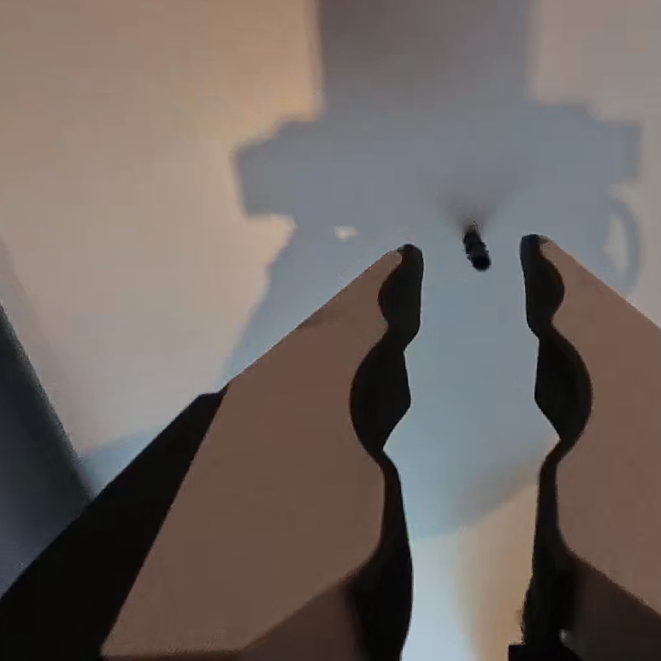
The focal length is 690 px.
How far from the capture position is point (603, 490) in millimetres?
75

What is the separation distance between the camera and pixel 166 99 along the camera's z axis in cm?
16.6

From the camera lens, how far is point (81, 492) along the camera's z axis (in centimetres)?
20.6

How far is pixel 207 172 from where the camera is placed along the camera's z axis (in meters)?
0.17

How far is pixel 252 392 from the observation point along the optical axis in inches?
3.93

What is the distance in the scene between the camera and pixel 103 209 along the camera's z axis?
0.582 feet
